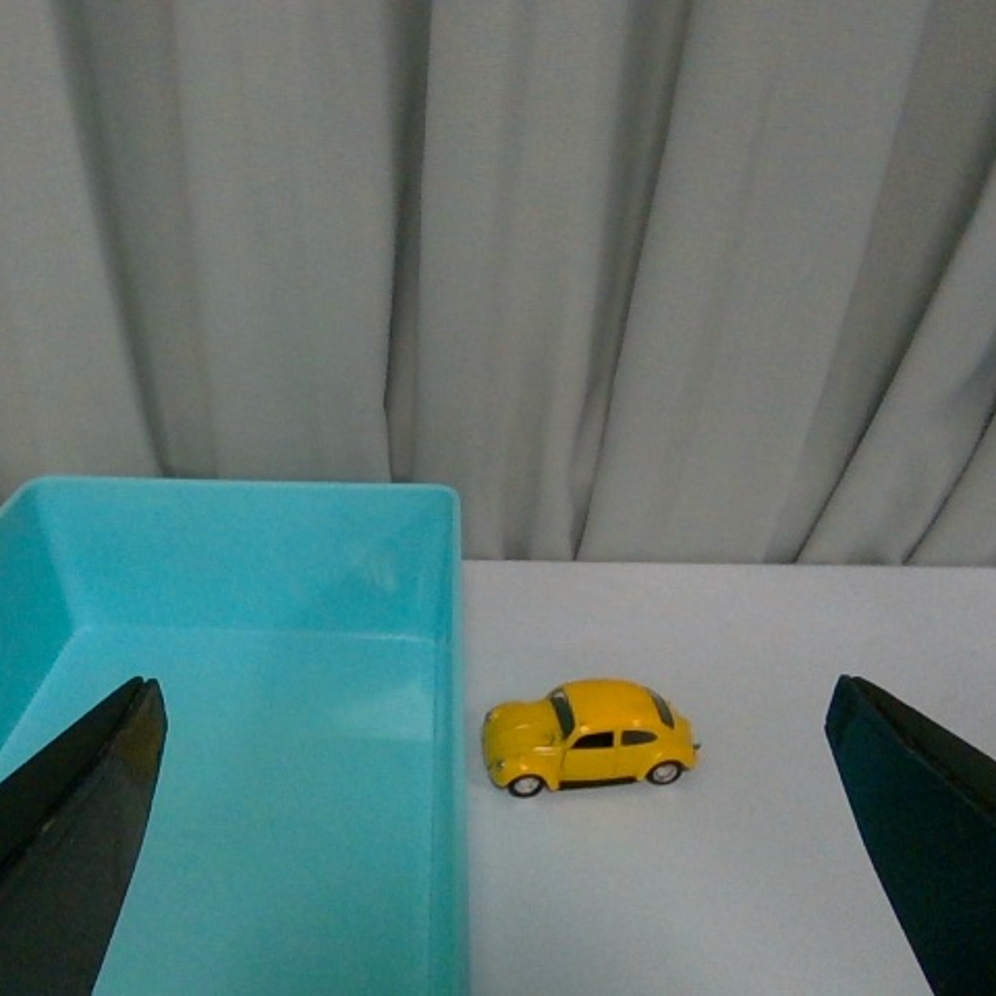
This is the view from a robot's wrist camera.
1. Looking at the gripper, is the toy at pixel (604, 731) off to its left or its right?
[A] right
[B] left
[A] right
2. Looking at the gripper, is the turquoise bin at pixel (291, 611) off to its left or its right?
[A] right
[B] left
[B] left
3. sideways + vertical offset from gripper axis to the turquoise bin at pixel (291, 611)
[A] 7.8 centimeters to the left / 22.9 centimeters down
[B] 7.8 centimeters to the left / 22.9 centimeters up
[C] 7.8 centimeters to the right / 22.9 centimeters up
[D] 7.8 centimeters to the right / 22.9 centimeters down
[A] 7.8 centimeters to the left / 22.9 centimeters down
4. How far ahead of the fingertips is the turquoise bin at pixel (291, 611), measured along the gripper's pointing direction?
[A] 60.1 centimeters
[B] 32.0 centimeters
[B] 32.0 centimeters
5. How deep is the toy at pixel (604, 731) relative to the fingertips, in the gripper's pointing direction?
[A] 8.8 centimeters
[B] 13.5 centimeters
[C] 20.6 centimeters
[C] 20.6 centimeters
